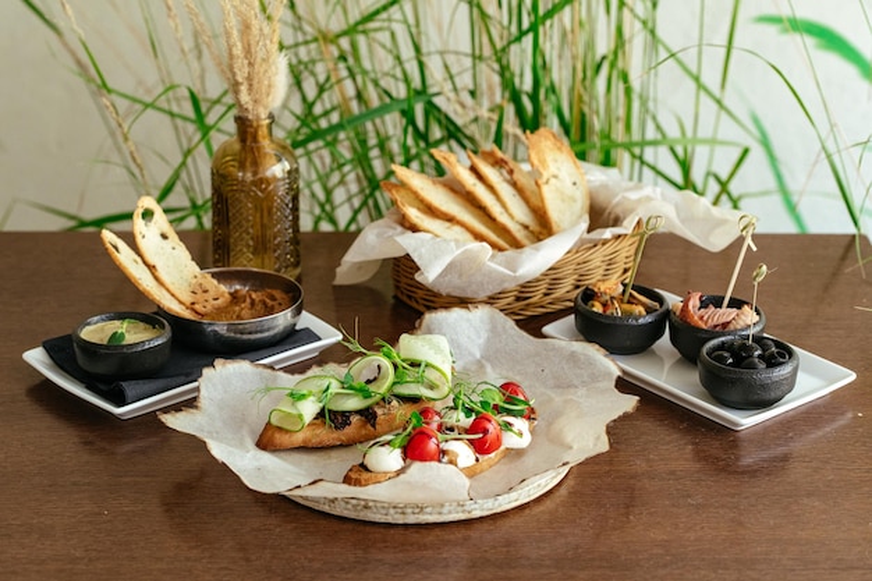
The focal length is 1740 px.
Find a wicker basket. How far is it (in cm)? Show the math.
Pixel: (536, 287)
Edge pixels: (400, 298), (631, 265)
Size in pixels = sqrt((631 - 400)**2 + (298 - 265)**2) = 233 px
Actual size ~ 22.4 cm
Distance = focal length * actual size / size in pixels = 1740 * 22.4 / 233 = 167.3 cm
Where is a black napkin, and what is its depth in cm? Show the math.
Pixel: (167, 375)
Edge pixels: (59, 367), (318, 339)
Size in pixels = sqrt((318 - 59)**2 + (367 - 339)**2) = 261 px
Actual size ~ 21.9 cm
Distance = focal length * actual size / size in pixels = 1740 * 21.9 / 261 = 146.0 cm
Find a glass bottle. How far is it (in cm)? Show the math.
Pixel: (255, 201)
Edge pixels: (250, 119), (261, 268)
Size in pixels = sqrt((261 - 250)**2 + (268 - 119)**2) = 149 px
Actual size ~ 14.6 cm
Distance = focal length * actual size / size in pixels = 1740 * 14.6 / 149 = 170.5 cm
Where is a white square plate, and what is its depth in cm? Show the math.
Pixel: (187, 389)
Edge pixels: (50, 381), (337, 342)
Size in pixels = sqrt((337 - 50)**2 + (381 - 342)**2) = 290 px
Actual size ~ 24.7 cm
Distance = focal length * actual size / size in pixels = 1740 * 24.7 / 290 = 148.2 cm
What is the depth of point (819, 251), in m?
1.892
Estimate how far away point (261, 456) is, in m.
1.328
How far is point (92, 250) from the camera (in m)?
1.855
